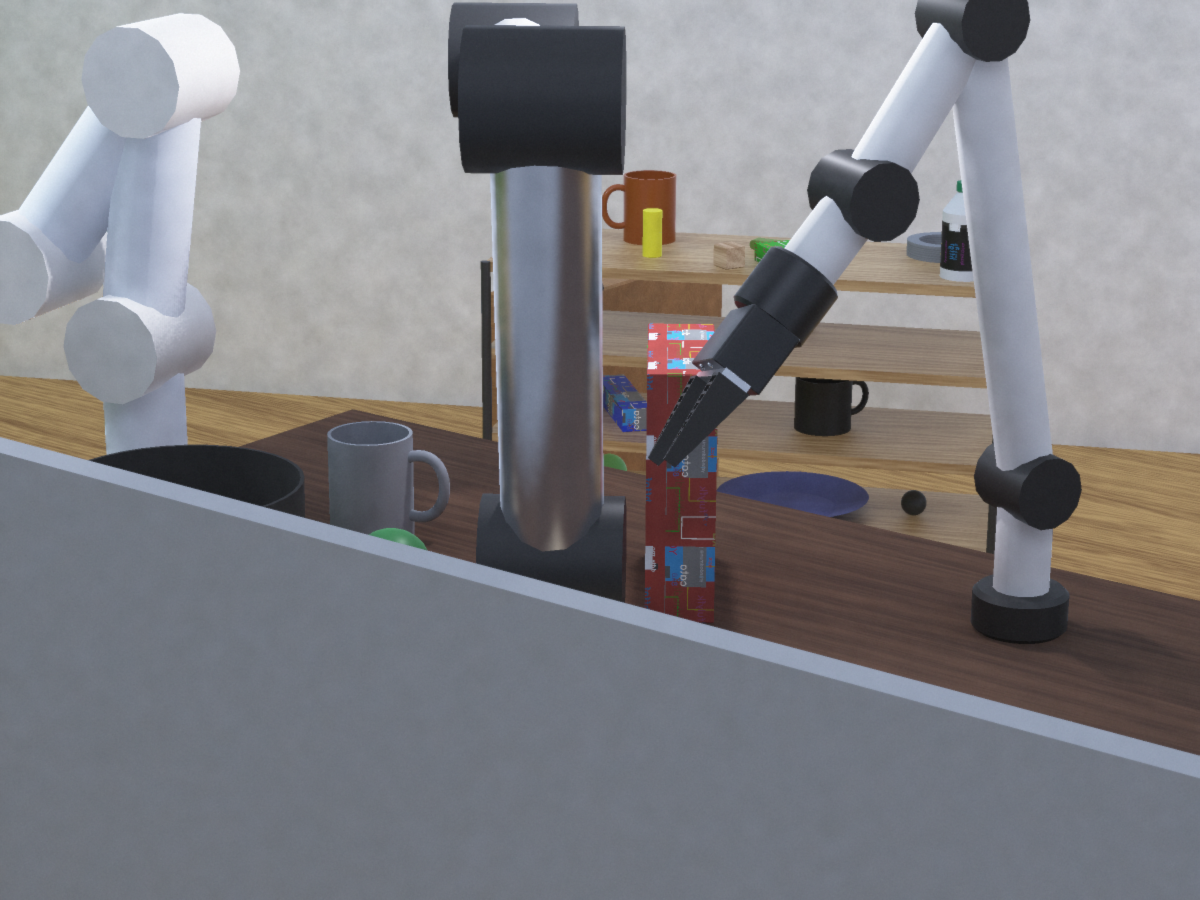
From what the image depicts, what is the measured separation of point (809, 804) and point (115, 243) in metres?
1.171

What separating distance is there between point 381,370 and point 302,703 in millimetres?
4016

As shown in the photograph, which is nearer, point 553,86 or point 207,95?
point 553,86

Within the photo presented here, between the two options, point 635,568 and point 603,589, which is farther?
point 635,568

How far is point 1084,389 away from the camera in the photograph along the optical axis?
4885mm

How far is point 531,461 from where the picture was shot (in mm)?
1670

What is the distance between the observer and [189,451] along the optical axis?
195.9 cm

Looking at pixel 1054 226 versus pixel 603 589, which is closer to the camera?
pixel 603 589

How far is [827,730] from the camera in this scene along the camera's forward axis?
1023mm

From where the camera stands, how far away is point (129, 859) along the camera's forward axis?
1.341 meters

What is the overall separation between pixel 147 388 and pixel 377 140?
10.098 feet

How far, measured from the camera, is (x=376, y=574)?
3.827ft

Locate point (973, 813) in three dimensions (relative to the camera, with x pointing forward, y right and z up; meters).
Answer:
(0.987, 0.157, -0.153)

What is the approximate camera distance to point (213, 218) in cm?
519.3

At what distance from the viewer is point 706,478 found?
185.9 centimetres

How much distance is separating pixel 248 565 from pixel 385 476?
0.825 meters

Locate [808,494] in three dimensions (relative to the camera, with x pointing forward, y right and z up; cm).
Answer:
(369.2, 32.8, -7.0)
